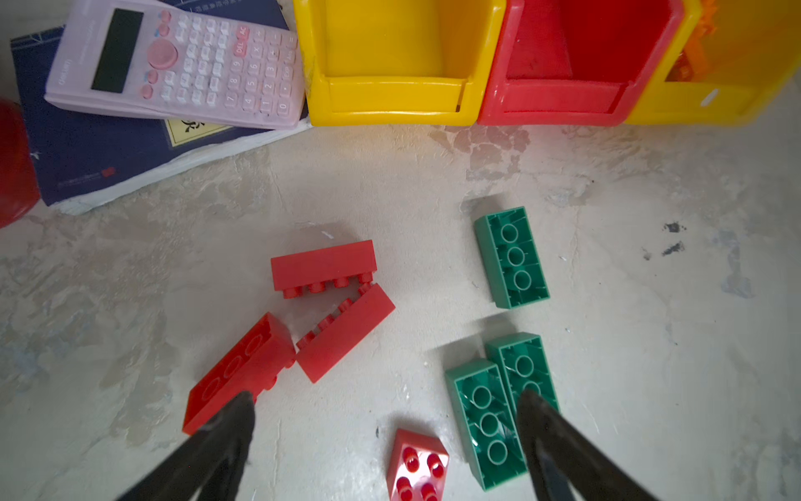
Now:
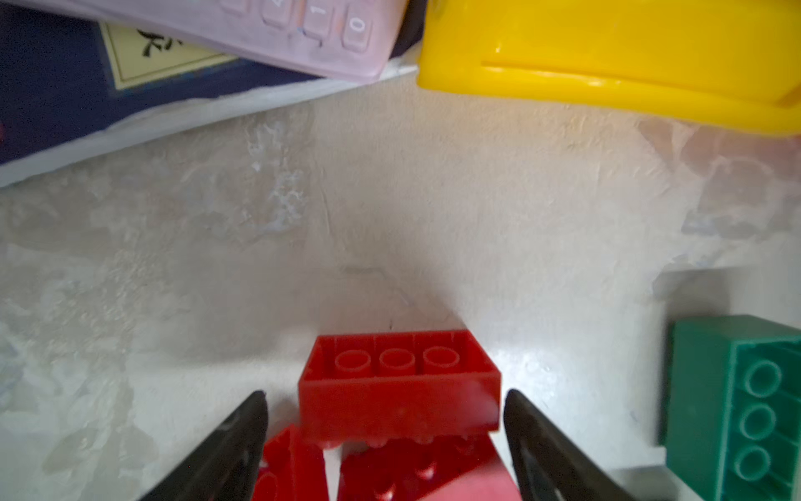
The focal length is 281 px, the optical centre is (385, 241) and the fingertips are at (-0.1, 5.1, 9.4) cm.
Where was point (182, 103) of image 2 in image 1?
[205, 146]
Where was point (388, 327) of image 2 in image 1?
[321, 252]
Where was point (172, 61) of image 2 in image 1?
[199, 132]
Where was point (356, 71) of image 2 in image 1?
[285, 123]
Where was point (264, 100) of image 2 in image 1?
[244, 143]
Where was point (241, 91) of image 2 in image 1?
[233, 139]
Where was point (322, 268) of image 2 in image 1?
[279, 224]
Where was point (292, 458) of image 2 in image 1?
[270, 325]
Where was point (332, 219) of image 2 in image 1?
[283, 199]
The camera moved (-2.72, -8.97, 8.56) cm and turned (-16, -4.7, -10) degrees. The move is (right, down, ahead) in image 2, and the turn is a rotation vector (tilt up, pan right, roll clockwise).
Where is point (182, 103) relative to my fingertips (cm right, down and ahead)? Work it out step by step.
Match in image 1: (205, 146)
Lens distortion: small, but non-square pixels can throw off triangulation
Depth ≈ 8.8 cm
Right of the camera ≈ -6.4 cm
Down from the camera ≈ -4.1 cm
Offset = (right, down, depth) − fingertips = (-6.4, -4.1, 8.8) − (-0.1, 5.1, 9.4) = (-6.3, -9.2, -0.6) cm
Between the fingers? no
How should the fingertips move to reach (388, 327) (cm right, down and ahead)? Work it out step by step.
Match in image 1: (321, 252)
Lens distortion: small
With the camera's turn undone = (321, 252) rotated by (16, 4.7, 10) degrees = (349, 163)
Disparity in y = 163 − 327 = -164 px
Pixels from centre = 163 − 241 = -78 px
Depth = (focal length × move down − pixels from centre × move ahead) / disparity = (281 × (-8.97) − (-78) × 8.56) / (-164) = (-2520.57 − (-667.68)) / (-164) = -1852.89 / (-164) = 11.3 cm
Right of the camera ≈ 0.1 cm
Down from the camera ≈ 3.2 cm
Offset = (right, down, depth) − fingertips = (0.1, 3.2, 11.3) − (-0.1, 5.1, 9.4) = (0.2, -1.9, 1.9) cm
Between the fingers? no
